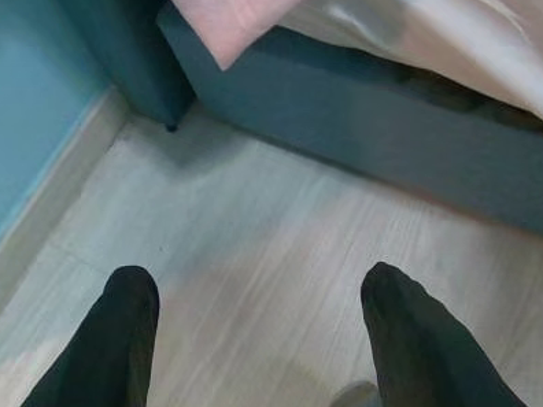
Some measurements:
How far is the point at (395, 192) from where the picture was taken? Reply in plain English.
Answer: Around 65.1 cm.
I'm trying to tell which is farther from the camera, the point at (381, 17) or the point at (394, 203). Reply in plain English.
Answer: The point at (394, 203) is the farther one.
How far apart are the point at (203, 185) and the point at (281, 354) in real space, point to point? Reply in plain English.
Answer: Roughly 23.0 cm in a straight line.
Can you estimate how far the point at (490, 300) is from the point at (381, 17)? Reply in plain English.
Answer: approx 33.6 cm
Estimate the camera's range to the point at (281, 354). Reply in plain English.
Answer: About 59.6 cm.
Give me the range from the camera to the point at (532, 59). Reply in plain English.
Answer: Somewhere near 35.2 cm.
